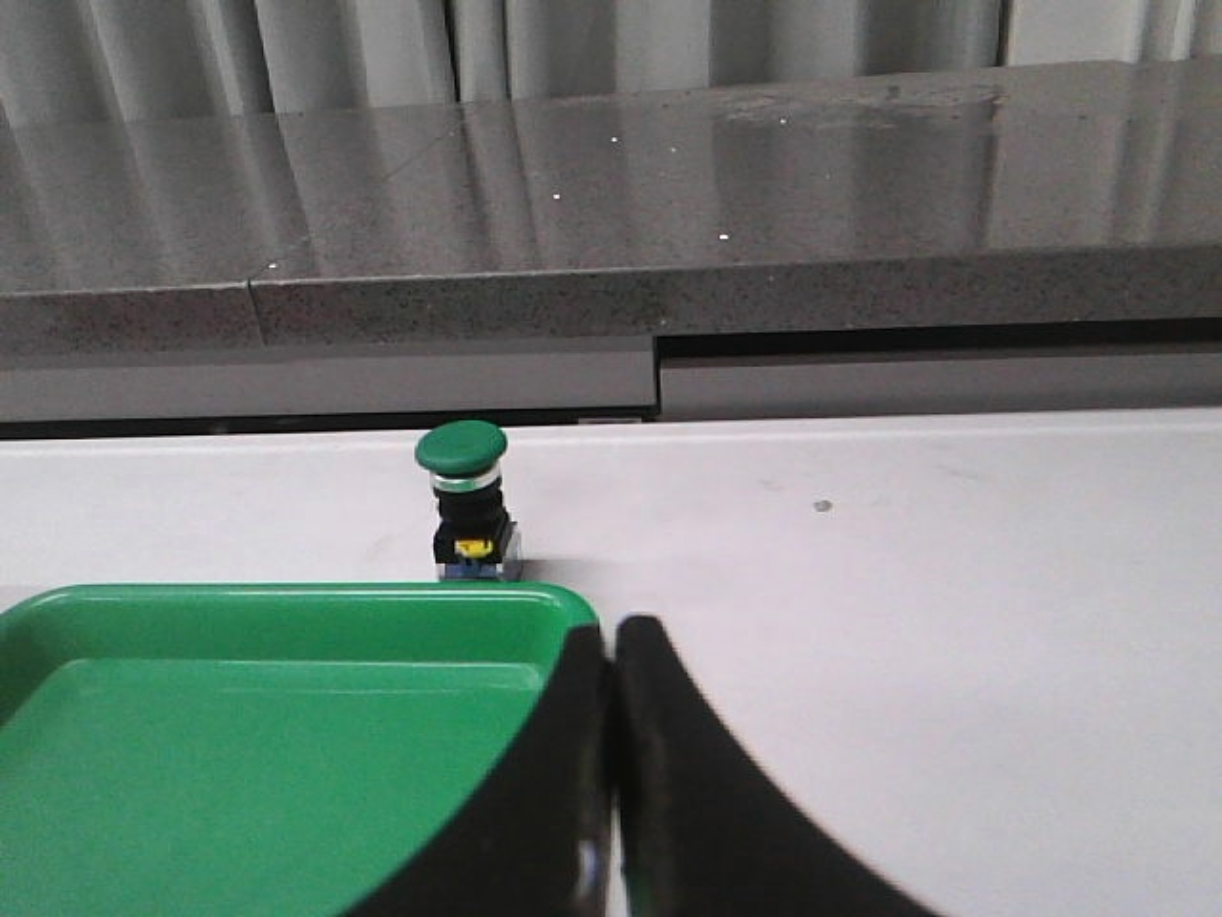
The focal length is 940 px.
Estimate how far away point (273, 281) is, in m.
0.527
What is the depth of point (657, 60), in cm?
100.8
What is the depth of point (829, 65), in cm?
99.6
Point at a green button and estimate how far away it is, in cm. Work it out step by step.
Location: (464, 447)
Edges: (417, 448), (505, 448)
Size in pixels = 505 - 417 = 88 px
True size ≈ 3.6 cm
Distance = focal length · true size / size in pixels = 940 · 3.6 / 88 = 38.5 cm
